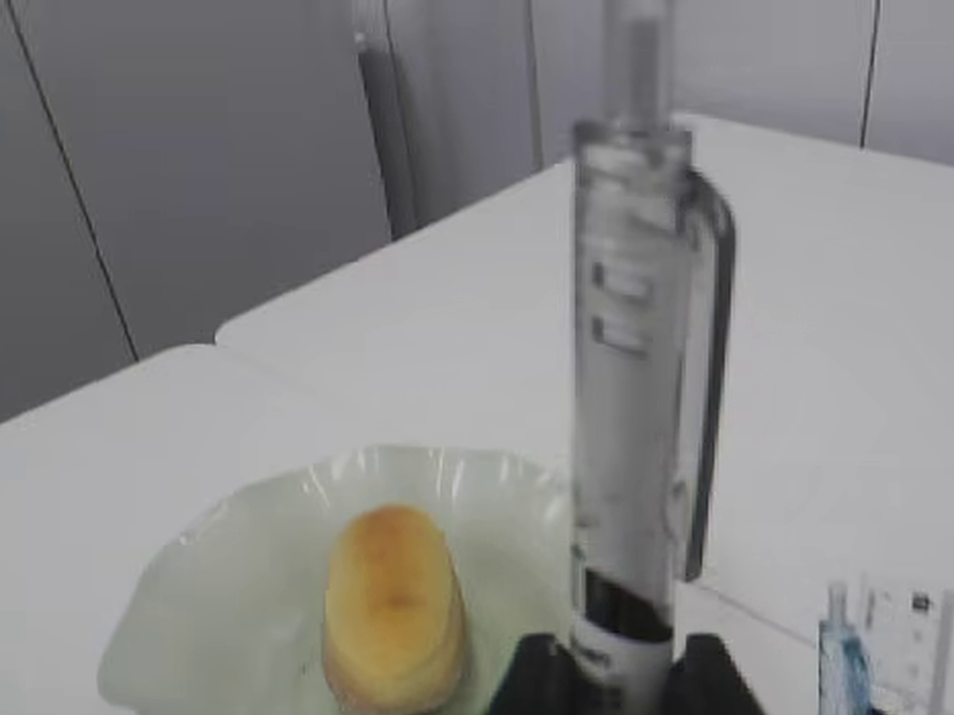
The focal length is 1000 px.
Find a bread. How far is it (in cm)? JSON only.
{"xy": [396, 613], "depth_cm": 40.9}
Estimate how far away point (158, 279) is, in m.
1.28
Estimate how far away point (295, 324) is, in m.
0.76
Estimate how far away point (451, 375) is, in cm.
68.8
